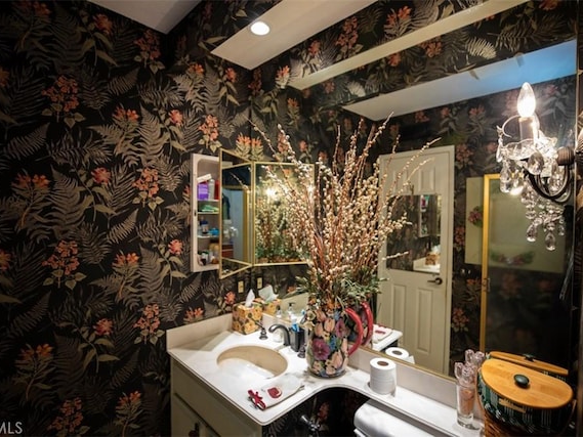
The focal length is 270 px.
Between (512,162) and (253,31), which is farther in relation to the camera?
(253,31)

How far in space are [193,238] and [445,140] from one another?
132 centimetres

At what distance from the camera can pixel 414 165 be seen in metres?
1.18

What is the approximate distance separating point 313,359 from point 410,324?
1.48 feet

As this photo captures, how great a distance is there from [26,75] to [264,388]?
1570 mm

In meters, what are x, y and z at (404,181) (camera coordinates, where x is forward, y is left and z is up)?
(1.20, -0.49, 0.16)

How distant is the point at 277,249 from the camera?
168 centimetres

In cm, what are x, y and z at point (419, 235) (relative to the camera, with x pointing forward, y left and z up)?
(117, -55, -8)

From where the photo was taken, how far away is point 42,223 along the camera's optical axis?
111cm

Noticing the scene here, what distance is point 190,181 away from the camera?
153 centimetres

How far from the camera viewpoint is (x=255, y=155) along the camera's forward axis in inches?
71.1

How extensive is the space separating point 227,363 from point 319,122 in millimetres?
1435

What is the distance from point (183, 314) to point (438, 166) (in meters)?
1.46

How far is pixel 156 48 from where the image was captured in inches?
55.5

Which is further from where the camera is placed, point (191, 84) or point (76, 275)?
point (191, 84)

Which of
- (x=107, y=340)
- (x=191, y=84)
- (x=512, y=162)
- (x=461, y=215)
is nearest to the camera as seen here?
(x=512, y=162)

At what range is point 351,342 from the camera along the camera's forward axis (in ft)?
4.18

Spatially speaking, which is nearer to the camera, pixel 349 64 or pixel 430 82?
pixel 430 82

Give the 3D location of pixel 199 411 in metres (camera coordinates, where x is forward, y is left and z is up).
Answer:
(1.25, 0.42, -0.89)

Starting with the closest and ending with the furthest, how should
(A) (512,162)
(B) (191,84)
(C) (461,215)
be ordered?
(A) (512,162) → (C) (461,215) → (B) (191,84)

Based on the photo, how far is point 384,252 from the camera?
49.6 inches

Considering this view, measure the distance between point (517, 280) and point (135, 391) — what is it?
173cm

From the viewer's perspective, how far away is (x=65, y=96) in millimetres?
1161
